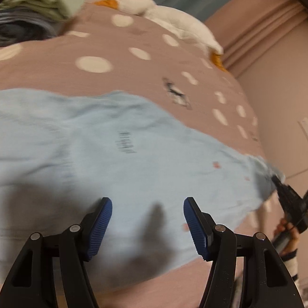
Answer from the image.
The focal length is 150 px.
Depth to point x=50, y=75, please. (Unit: metres) Just the number.
Answer: 0.153
From the camera, how far is point x=149, y=40, in metres? Just the number.
Answer: 0.374
Hey, which is nearer the camera, point x=107, y=43 or the dotted bedspread at pixel x=102, y=78?
Answer: dotted bedspread at pixel x=102, y=78
How far from the camera would you say point x=220, y=74 is, in metres? Just the number.
Answer: 0.590
What's the depth of the pants at pixel x=79, y=154 in this frame, in metres? Just the number.
Answer: 0.124
Farther one, point x=209, y=247 or point x=188, y=207?
Answer: point x=188, y=207
Depth reading at point x=181, y=202, in metres? Just the number.
Answer: 0.168
